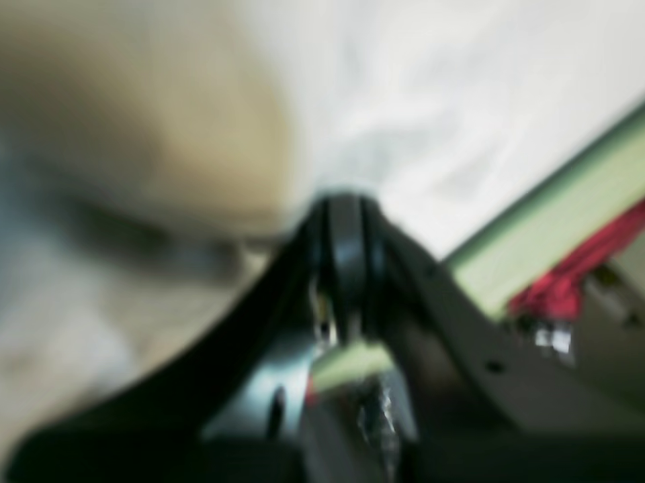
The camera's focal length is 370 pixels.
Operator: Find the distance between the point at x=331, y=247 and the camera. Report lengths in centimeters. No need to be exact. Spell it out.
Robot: ten centimetres
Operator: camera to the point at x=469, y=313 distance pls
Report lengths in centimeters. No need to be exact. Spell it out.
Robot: seven centimetres
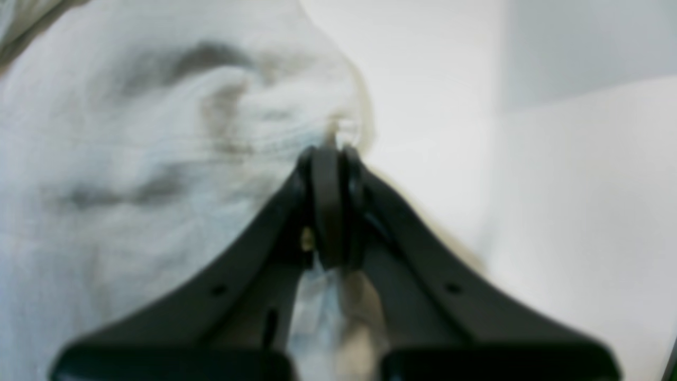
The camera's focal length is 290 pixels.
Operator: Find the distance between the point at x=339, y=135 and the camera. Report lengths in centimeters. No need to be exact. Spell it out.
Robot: eleven centimetres
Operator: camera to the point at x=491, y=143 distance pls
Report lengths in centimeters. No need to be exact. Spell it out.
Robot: twelve centimetres
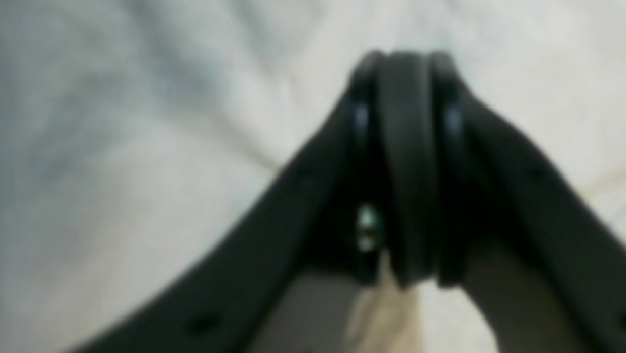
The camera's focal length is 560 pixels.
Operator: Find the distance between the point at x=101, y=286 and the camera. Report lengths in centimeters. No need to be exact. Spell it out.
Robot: fifteen centimetres
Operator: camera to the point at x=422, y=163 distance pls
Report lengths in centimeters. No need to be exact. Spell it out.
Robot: nine centimetres
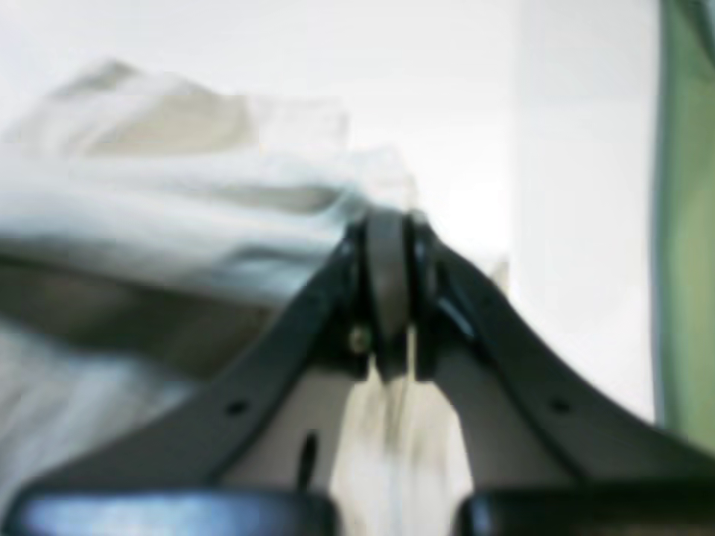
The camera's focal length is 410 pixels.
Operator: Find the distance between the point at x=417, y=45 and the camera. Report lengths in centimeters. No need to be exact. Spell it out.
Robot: thirty centimetres
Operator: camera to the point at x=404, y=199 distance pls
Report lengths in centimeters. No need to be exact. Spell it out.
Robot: twenty-four centimetres
